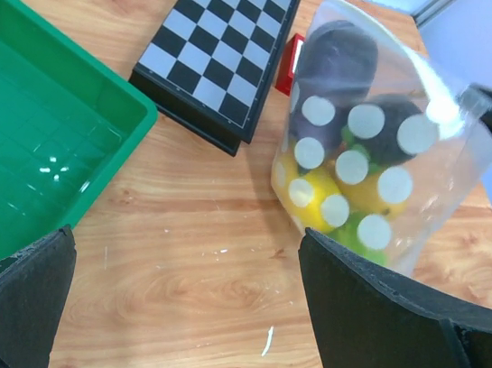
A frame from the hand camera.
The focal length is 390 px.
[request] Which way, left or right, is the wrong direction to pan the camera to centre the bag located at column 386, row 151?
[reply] left
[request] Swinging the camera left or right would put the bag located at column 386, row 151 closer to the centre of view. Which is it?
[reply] right
